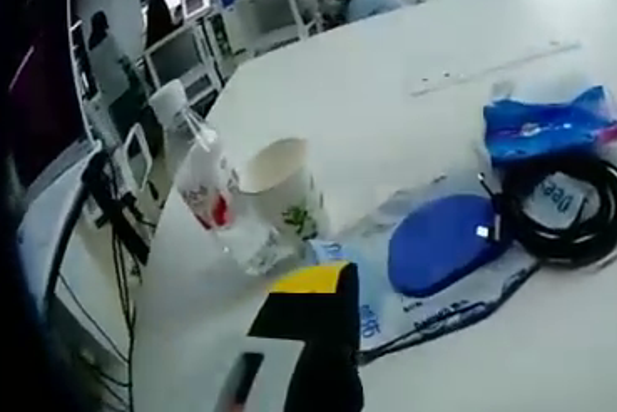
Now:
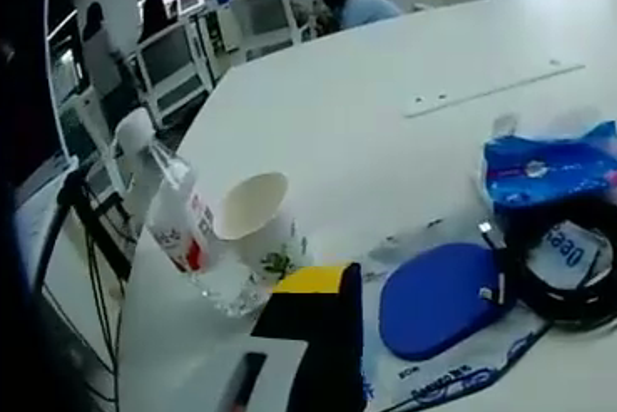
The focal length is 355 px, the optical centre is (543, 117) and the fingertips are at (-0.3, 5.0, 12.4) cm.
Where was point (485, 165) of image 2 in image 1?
[485, 126]
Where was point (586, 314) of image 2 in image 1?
[575, 253]
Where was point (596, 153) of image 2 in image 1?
[585, 114]
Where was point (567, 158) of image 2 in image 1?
[559, 119]
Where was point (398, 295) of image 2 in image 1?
[405, 241]
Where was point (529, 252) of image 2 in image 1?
[523, 199]
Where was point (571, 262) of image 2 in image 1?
[561, 207]
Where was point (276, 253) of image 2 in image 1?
[296, 207]
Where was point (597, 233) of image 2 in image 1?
[585, 182]
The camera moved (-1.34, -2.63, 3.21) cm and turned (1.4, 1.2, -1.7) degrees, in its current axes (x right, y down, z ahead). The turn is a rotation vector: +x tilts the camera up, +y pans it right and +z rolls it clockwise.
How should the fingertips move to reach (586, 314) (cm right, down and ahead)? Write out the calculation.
In image 1: (575, 253)
Lens distortion: too large to triangulate
Depth ≈ 20.3 cm
Right of the camera ≈ 2.8 cm
Down from the camera ≈ 12.7 cm
Offset = (right, down, depth) − fingertips = (2.8, 12.7, 20.3) − (-0.3, 5.0, 12.4) = (3.1, 7.7, 7.9) cm
If I closed now, would that point be between the fingertips? no
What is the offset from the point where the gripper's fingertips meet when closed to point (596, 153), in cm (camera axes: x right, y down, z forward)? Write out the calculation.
In image 1: (585, 114)
Lens distortion: small
With the camera's turn undone = (585, 114) rotated by (-1.4, -1.2, 1.7) degrees = (577, 124)
Disparity in y = 124 − 153 = -29 px
Pixels from centre = 124 − 117 = 7 px
Depth = (focal length × move down − pixels from centre × move ahead) ÷ disparity = (355 × (-2.63) − 7 × 3.21) ÷ (-29) = (-933.65 − 22.47) ÷ (-29) = -956.12 ÷ (-29) = 33.0 cm
Right of the camera = (x − centre x) × depth ÷ focal length = (596 − 543) × 33.0 ÷ 355 = 4.9 cm
Down from the camera = (y − centre y) × depth ÷ focal length = (153 − 117) × 33.0 ÷ 355 = 3.3 cm
Offset = (right, down, depth) − fingertips = (4.9, 3.3, 33.0) − (-0.3, 5.0, 12.4) = (5.2, -1.7, 20.6) cm
If I closed now, would that point be between the fingertips? no
